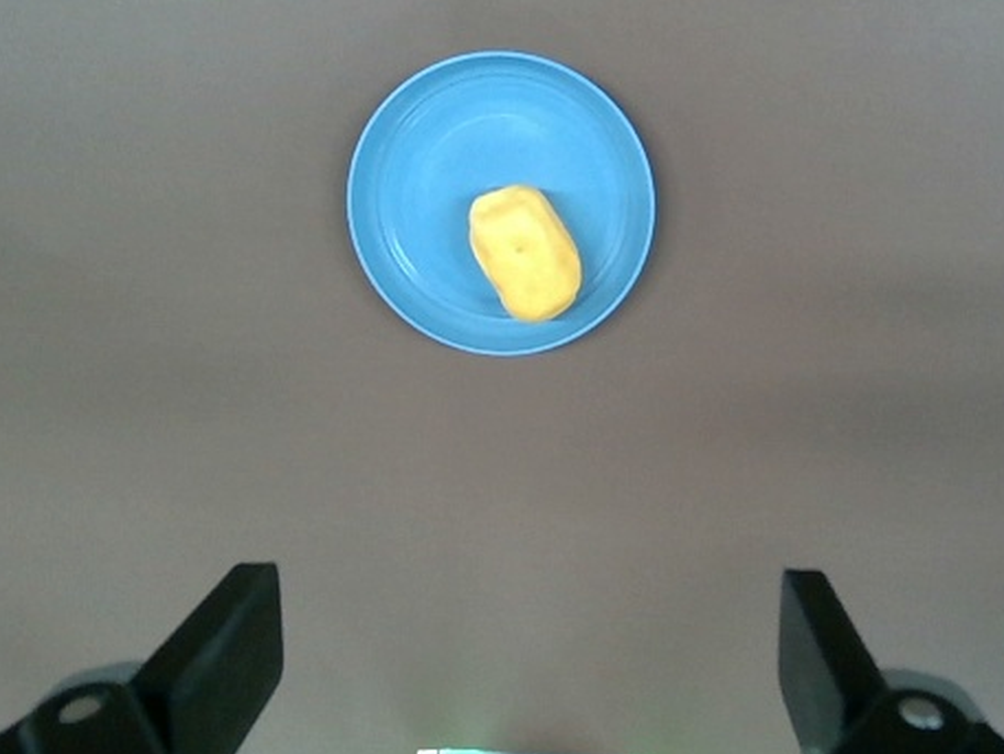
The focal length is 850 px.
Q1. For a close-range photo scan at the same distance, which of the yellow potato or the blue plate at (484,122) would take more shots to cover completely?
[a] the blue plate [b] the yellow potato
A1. a

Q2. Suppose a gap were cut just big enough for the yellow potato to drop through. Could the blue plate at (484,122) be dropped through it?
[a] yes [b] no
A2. b

